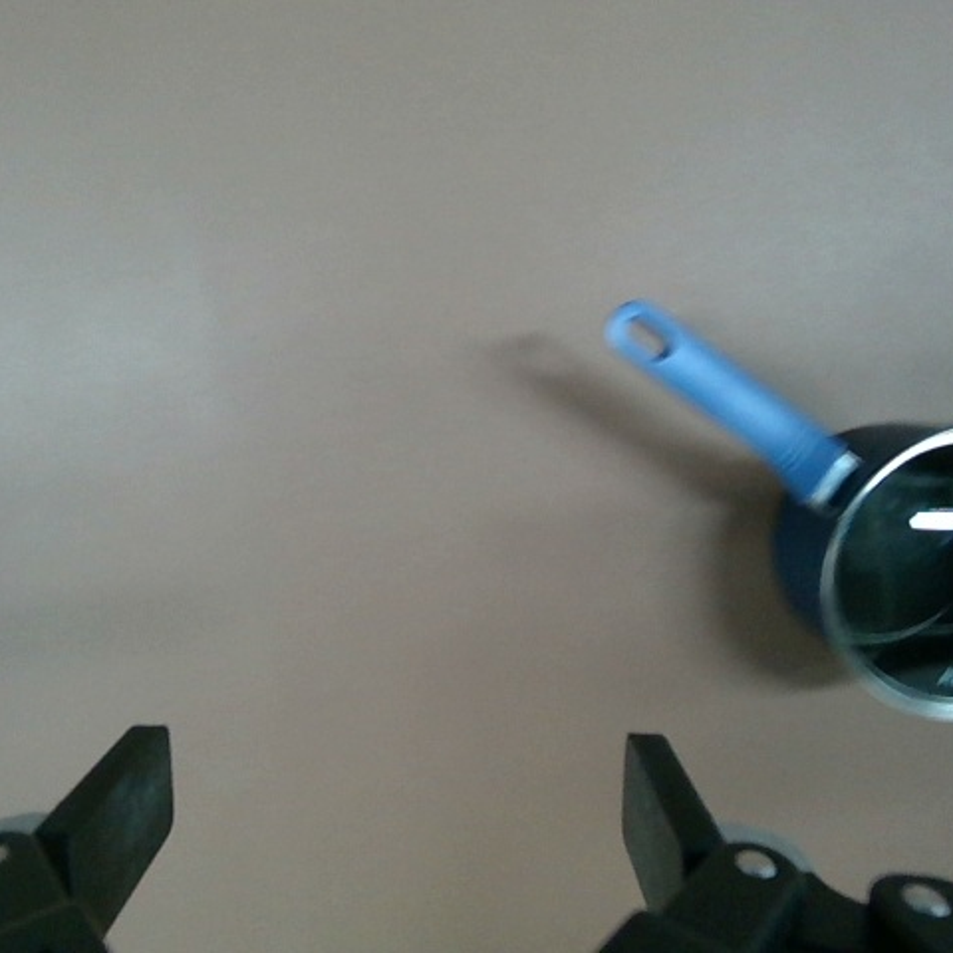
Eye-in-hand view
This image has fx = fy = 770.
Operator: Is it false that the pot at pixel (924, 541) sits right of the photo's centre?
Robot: No.
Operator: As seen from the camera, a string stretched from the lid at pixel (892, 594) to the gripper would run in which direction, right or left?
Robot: Left.
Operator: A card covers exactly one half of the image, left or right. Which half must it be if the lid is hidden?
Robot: Right.
